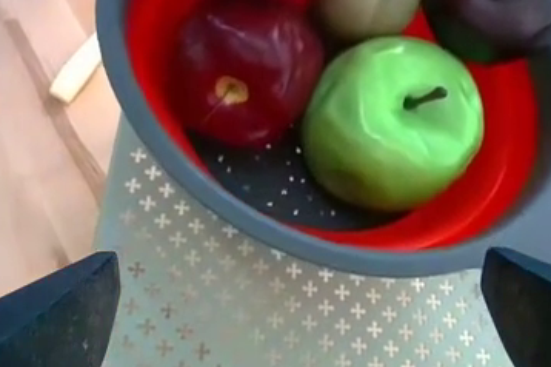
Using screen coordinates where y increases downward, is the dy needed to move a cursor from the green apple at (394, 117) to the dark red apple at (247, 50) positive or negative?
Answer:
Negative
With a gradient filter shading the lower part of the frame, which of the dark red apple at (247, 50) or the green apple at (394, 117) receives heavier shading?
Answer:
The green apple
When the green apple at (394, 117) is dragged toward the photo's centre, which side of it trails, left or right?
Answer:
Right
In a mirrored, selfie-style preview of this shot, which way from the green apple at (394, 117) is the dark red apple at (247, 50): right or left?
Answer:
Right
